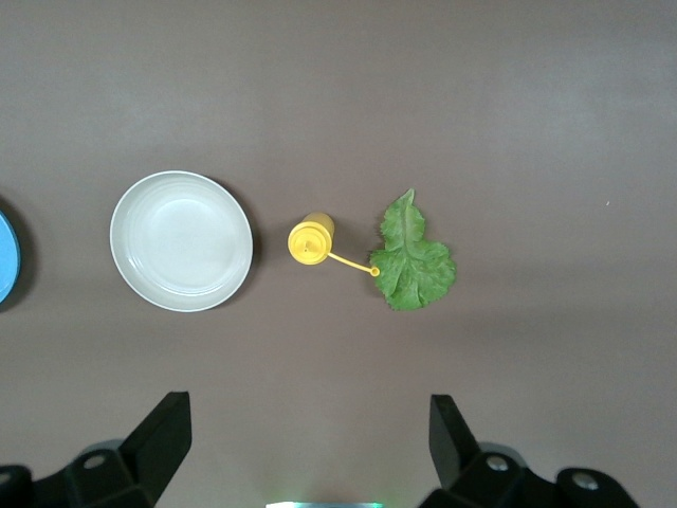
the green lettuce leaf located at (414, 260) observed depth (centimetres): 57.4
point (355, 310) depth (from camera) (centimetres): 60.8
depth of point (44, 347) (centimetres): 62.3
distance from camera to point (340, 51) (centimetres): 53.5
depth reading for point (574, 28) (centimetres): 52.7
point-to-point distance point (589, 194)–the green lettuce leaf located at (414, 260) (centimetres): 26.4
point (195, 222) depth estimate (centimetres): 57.8
